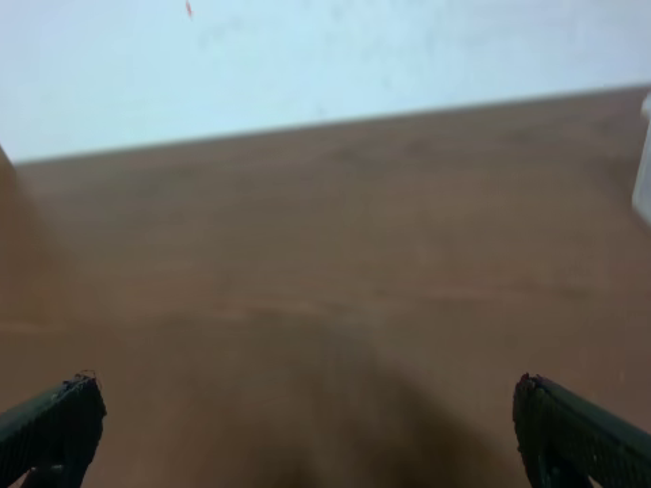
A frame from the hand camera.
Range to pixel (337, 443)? 252 mm
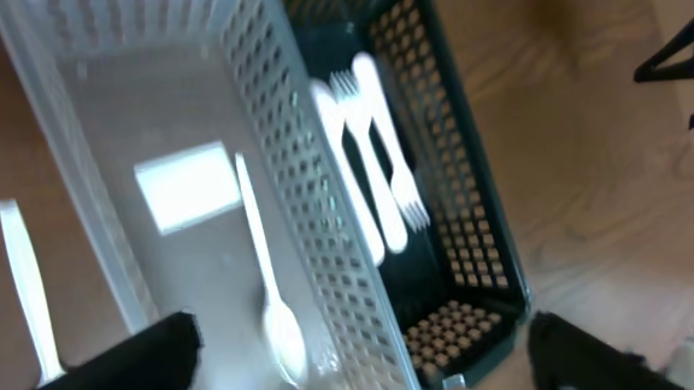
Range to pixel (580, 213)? 481 mm
